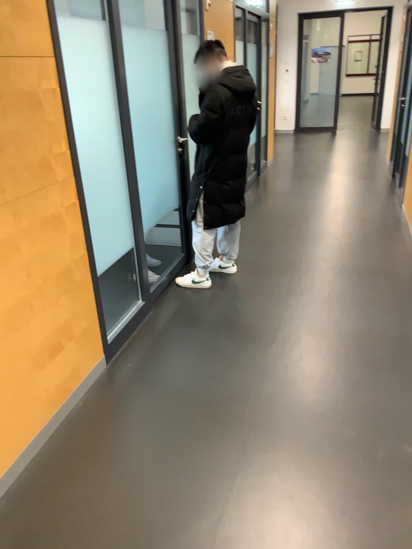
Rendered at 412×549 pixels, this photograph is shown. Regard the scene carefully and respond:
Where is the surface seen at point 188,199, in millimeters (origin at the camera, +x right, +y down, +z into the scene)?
(-122, -518, 3418)

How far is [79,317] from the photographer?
90.0 inches

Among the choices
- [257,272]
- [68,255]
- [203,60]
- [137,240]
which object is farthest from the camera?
[257,272]

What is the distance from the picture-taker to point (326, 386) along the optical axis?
2.30 m

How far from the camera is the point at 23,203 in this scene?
70.9 inches

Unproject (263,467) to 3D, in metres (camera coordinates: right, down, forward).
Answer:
(0.24, 0.81, 1.85)

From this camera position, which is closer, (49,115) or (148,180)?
(49,115)

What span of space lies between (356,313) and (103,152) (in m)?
1.85

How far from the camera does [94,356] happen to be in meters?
2.45

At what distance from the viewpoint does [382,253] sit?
150 inches

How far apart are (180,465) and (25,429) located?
672mm

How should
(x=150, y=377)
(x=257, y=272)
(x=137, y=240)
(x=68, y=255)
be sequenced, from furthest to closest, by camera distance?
(x=257, y=272) → (x=137, y=240) → (x=150, y=377) → (x=68, y=255)

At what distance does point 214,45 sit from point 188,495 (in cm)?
278

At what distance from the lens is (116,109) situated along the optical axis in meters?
2.58

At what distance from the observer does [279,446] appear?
1948 mm

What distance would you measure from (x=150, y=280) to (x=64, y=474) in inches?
67.0

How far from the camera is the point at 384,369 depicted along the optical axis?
2400 mm

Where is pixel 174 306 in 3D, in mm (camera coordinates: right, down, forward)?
(-217, 265, 3158)

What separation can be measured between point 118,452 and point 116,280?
176 cm

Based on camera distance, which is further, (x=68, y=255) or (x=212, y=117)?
(x=212, y=117)

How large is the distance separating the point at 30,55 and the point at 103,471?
1.69 metres

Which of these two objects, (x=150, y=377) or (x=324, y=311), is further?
(x=324, y=311)

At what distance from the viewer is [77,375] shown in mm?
2307
